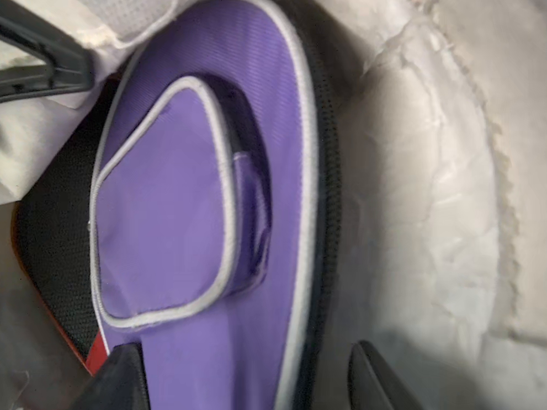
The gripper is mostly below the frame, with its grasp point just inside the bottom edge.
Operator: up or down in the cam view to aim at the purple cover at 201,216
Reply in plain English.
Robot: To face the purple cover at 201,216 head-on, the arm should shift in its camera frame up.
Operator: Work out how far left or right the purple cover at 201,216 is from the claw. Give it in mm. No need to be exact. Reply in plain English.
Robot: Measured sideways from the fingers, the position of the purple cover at 201,216 is 10 mm left.
